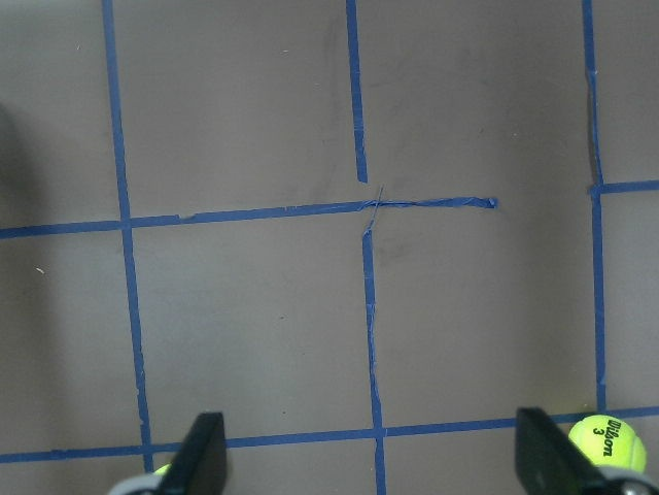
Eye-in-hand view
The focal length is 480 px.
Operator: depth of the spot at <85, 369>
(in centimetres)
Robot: 49.8 cm
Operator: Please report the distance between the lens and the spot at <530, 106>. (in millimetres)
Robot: 481 mm
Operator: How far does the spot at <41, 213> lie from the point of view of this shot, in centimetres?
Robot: 48.7 cm
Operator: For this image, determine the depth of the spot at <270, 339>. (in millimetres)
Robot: 496 mm
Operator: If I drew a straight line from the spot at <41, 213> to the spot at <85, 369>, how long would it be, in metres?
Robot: 0.167 m
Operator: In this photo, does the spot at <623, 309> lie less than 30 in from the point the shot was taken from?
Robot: yes
